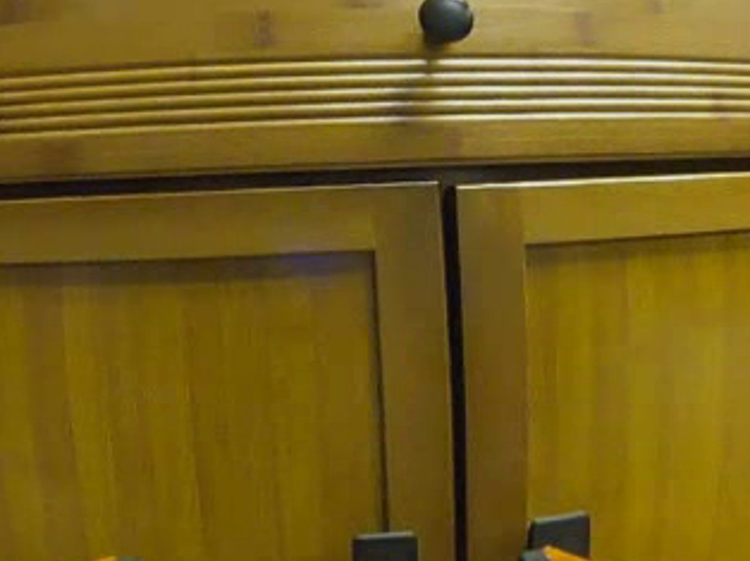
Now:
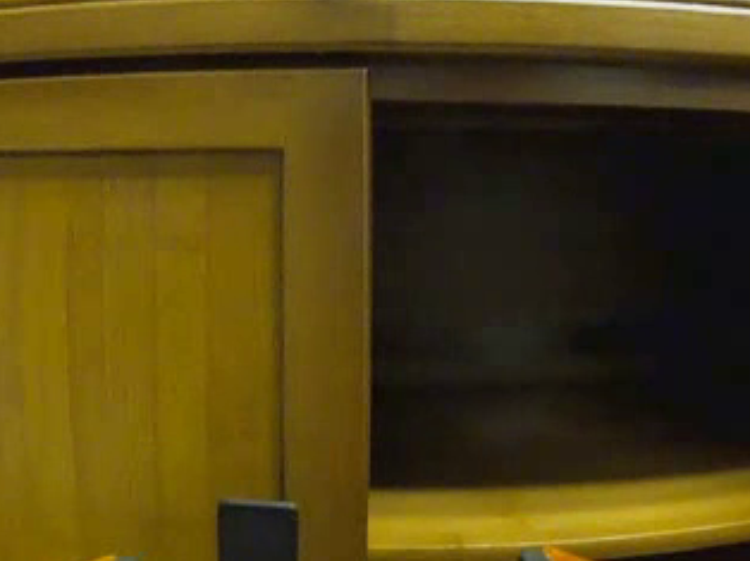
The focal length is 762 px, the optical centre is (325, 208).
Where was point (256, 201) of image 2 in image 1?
[354, 296]
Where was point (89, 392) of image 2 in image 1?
[216, 463]
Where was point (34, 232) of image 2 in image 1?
[156, 330]
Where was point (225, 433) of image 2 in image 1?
[337, 494]
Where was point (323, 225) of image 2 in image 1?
[411, 311]
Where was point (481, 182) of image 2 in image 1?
hidden
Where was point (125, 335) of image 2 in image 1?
[247, 413]
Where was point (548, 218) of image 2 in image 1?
hidden
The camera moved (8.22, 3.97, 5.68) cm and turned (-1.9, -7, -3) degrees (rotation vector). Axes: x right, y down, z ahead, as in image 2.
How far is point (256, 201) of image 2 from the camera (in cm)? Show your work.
Match in image 1: (354, 296)
Lens distortion: too large to triangulate
Depth ≈ 29.9 cm
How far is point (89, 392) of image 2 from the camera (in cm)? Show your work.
Match in image 1: (216, 463)
Lens distortion: too large to triangulate
Depth ≈ 30.1 cm
